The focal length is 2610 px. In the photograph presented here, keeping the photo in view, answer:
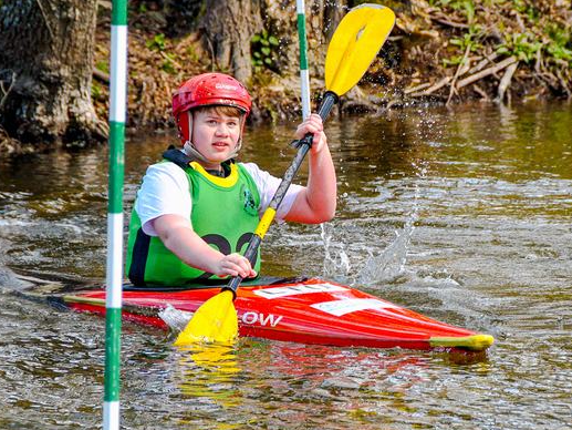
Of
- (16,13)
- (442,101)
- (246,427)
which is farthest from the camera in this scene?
(442,101)

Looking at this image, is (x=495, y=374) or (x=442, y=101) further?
(x=442, y=101)

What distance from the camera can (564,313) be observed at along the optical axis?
408 inches

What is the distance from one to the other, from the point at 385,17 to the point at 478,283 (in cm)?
137

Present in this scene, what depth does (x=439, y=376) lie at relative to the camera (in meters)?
8.86

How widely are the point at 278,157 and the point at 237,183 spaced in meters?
6.73

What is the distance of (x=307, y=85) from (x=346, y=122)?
24.7 feet

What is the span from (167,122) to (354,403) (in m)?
11.7

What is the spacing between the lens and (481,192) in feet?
49.7

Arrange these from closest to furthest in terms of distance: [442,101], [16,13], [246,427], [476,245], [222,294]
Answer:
[246,427]
[222,294]
[476,245]
[16,13]
[442,101]

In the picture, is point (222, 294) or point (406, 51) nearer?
point (222, 294)

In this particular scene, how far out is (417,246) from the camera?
13.0m

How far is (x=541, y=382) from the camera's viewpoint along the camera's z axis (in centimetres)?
860

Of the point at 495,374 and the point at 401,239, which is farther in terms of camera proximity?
the point at 401,239

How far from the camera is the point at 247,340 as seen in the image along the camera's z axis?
9.94 metres

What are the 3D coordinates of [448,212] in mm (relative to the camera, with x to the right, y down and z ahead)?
(891, -15, 14254)

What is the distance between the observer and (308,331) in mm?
9798

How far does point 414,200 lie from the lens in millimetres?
15032

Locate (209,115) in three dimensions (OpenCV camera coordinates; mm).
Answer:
(-293, -381, 10028)

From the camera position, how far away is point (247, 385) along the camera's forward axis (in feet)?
28.9

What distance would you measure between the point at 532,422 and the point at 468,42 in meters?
15.2

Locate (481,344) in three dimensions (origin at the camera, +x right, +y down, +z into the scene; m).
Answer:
(0.69, 0.46, 9.21)

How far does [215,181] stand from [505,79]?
12446 millimetres
